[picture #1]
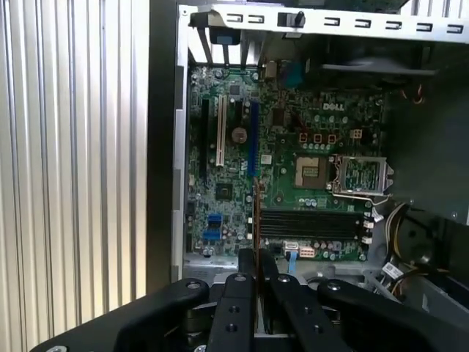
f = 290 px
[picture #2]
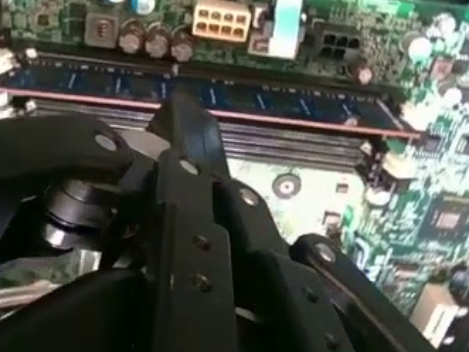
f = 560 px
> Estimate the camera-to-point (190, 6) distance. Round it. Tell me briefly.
From the viewpoint of this photo, point (190, 6) is 7 in away.
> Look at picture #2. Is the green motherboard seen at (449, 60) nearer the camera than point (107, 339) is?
no
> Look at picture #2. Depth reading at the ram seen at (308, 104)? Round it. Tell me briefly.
The range from the camera to the ram seen at (308, 104) is 8 in.
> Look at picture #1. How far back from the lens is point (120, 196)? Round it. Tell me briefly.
The distance from the camera to point (120, 196) is 15 in.
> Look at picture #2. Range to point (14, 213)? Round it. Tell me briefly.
The z-distance from the camera to point (14, 213) is 4 in.
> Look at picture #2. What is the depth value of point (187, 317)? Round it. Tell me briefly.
The distance between the lens and point (187, 317) is 3 in.
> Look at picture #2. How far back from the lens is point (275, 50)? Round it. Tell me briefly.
In camera coordinates, point (275, 50) has a depth of 7 in.
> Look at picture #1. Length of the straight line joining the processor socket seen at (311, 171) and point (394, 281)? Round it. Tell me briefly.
The distance of the processor socket seen at (311, 171) from point (394, 281) is about 7 in.
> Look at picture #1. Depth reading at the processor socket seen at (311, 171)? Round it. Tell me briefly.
The processor socket seen at (311, 171) lies at roughly 15 in from the camera.
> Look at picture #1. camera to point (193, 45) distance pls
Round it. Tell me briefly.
Point (193, 45) lies at roughly 11 in from the camera.
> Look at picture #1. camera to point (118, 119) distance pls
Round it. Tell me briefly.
Point (118, 119) sits 15 in from the camera.
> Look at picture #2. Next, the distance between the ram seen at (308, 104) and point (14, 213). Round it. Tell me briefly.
The estimated distance from point (14, 213) to the ram seen at (308, 104) is 5 in.
